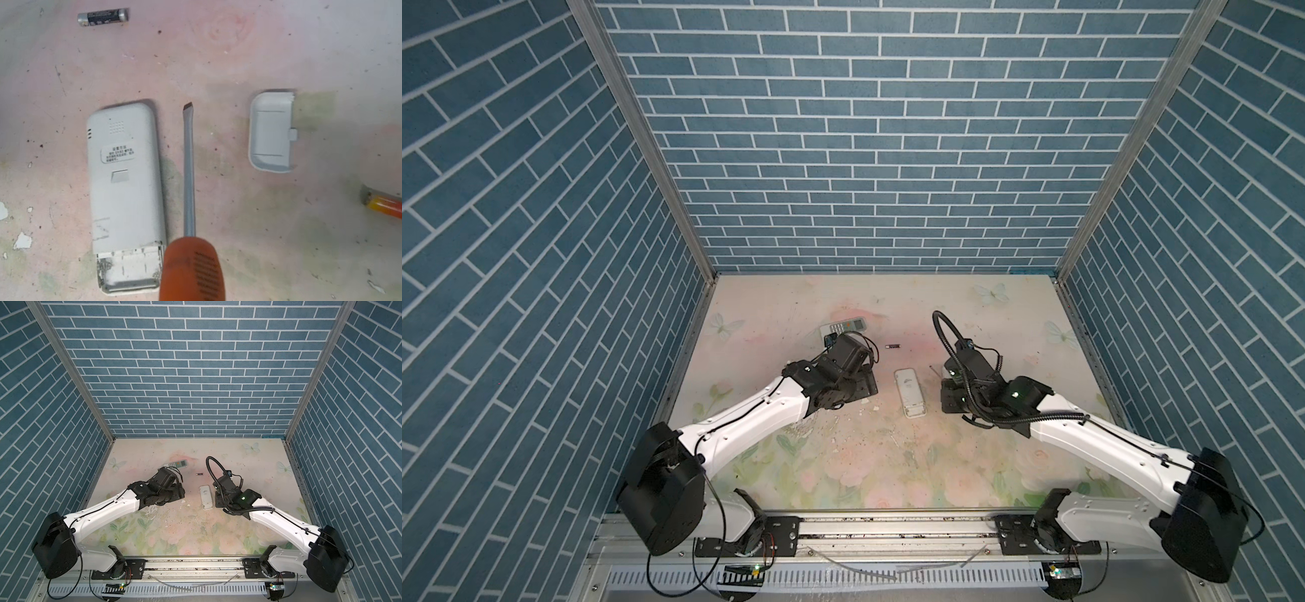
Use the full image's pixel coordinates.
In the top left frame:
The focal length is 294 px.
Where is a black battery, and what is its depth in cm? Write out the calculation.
Position in the image: (102, 17)
Edges: (77, 20), (129, 14)
Size in the image = √((129 - 77)² + (20 - 14)²) = 52 px
Physical size ≈ 4.6 cm
Depth = focal length · physical size / size in the image = 294 · 4.6 / 52 = 26.0 cm
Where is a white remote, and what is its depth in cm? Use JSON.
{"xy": [125, 179], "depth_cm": 22.0}
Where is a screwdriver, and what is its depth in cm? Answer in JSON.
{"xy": [188, 179], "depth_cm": 21.5}
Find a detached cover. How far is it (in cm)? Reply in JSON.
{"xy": [272, 131], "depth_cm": 22.1}
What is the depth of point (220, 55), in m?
0.238
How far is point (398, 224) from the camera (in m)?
0.200
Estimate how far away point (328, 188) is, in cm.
21.1
